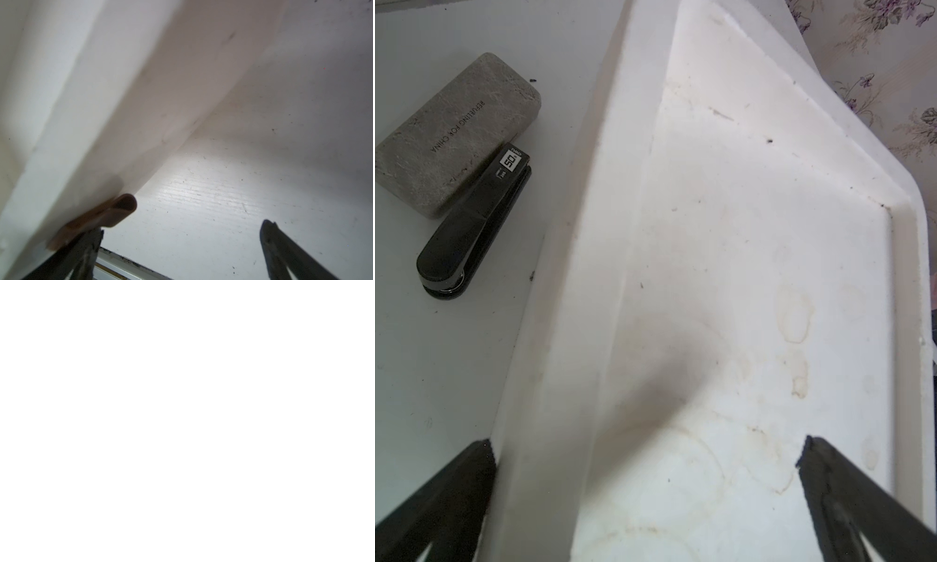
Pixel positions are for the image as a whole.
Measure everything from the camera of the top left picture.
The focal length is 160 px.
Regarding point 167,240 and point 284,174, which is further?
point 167,240

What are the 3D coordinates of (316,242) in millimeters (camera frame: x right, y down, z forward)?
(115, 85, 146)

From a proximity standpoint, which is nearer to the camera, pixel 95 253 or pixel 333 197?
pixel 95 253

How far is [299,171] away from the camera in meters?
0.147

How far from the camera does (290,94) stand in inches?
5.71

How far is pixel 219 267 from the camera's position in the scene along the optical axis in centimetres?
18.0

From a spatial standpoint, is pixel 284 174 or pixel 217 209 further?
pixel 217 209

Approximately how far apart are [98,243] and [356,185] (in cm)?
19.6

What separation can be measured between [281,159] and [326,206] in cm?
4.9

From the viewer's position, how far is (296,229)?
0.151 meters

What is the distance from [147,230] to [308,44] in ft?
0.842

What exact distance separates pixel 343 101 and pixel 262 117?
0.059m

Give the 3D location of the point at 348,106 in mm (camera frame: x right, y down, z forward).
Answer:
(129, -25, 132)

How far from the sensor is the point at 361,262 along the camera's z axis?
0.137m

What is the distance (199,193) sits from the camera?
0.596 feet

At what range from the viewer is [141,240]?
0.216 metres

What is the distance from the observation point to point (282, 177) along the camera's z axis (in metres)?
0.152
